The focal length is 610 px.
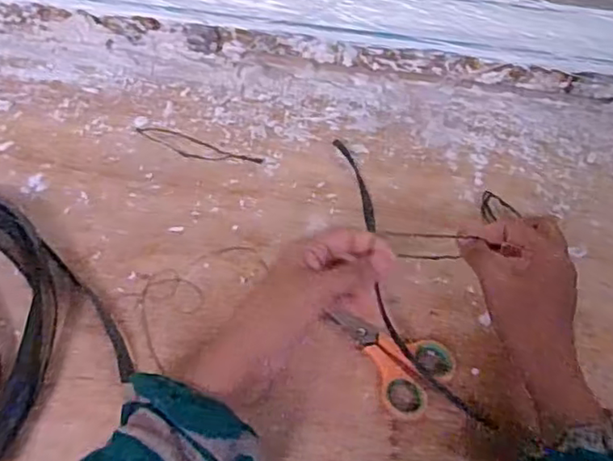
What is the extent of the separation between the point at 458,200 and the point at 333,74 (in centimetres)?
20.2

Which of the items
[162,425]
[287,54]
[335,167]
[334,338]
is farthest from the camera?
[287,54]

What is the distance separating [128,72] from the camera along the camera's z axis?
2.084 feet

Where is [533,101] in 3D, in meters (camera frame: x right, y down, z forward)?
(0.245, -0.139, 0.642)

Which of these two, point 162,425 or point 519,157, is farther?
point 519,157

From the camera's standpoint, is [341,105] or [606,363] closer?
[606,363]

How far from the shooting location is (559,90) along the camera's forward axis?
25.65 inches

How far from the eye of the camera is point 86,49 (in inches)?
25.36

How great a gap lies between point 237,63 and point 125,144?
0.507 ft

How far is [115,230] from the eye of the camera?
526mm

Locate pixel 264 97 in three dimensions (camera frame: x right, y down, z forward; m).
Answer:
(-0.043, -0.139, 0.626)

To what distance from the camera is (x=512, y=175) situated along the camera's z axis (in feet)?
1.921

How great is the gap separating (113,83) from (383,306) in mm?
364

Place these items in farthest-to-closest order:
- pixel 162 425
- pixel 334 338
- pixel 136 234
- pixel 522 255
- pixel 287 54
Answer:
1. pixel 287 54
2. pixel 136 234
3. pixel 334 338
4. pixel 522 255
5. pixel 162 425

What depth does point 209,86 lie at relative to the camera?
0.631 meters

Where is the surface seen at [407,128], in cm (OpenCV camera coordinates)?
(10.4, -10.5, 61.5)

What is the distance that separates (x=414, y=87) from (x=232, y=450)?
41.7 centimetres

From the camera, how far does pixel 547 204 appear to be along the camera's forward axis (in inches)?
22.35

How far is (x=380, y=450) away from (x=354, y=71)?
392mm

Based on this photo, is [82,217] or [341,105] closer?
[82,217]

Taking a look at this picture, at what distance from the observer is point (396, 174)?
57.6 cm

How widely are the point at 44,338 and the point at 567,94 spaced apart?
560 millimetres

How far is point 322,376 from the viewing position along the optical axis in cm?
46.1
